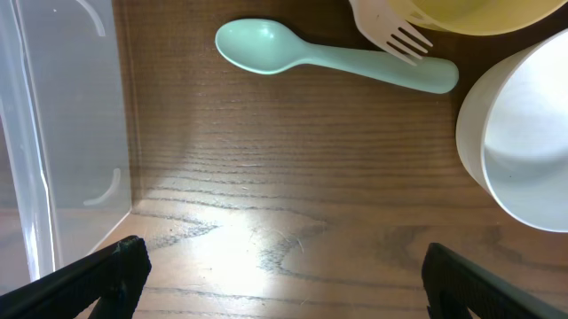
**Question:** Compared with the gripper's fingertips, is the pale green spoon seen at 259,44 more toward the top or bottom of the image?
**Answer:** top

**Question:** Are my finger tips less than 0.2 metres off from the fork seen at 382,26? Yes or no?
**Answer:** yes

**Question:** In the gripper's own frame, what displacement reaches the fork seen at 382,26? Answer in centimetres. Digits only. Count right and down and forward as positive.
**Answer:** [6.4, -7.2, 13.1]

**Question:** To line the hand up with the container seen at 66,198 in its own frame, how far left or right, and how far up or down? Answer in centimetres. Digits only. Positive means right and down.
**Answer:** [-16.1, 4.4]

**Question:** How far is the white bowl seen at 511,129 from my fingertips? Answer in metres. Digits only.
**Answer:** 0.204

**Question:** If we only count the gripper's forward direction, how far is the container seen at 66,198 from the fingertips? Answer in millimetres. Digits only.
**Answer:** 108

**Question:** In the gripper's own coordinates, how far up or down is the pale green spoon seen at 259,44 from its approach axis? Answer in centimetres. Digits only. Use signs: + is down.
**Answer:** -6.1

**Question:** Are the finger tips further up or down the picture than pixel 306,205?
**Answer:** down

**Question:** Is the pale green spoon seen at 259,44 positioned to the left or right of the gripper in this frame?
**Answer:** left

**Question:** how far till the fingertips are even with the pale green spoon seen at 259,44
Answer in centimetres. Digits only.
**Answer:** 12.3

